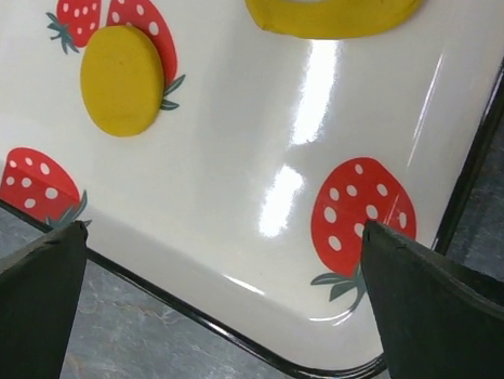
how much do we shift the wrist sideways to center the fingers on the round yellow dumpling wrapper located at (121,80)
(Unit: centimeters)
5.1 cm to the left
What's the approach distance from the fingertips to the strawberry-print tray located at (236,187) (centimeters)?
Approximately 5.1 cm
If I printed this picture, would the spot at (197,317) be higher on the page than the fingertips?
No
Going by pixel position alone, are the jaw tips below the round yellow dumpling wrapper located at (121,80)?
Yes
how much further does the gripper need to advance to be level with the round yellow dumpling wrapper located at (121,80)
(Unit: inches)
Approximately 3.9 in
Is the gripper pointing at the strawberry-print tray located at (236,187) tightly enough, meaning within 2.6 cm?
No
